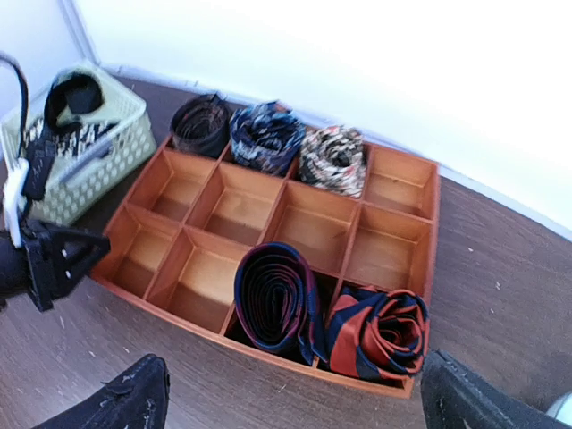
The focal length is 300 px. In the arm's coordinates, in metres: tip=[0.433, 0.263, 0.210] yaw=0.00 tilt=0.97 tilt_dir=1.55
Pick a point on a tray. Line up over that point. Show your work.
Tray: at (193, 214)
Going straight down, the gripper lands at: (289, 381)
Error right in the picture ≈ -0.100 m
Error up in the picture ≈ 0.161 m
Picture right, in the arm's axes = (cos(yaw), sin(yaw)) = (cos(0.00), sin(0.00)) = (1.000, 0.000)
Picture up, in the arm's axes = (-sin(yaw), cos(yaw)) = (0.000, 1.000)
Move = error right × picture right + error up × picture up = -0.100 × (1.000, 0.000) + 0.161 × (0.000, 1.000) = (-0.100, 0.161) m
New position = tip + move = (0.433, 0.263) + (-0.100, 0.161) = (0.333, 0.424) m
Length of the move = √((-0.100)² + 0.161²) = 0.190 m
Lined up already (within 0.02 m)? 0.190 ≥ 0.02, so no
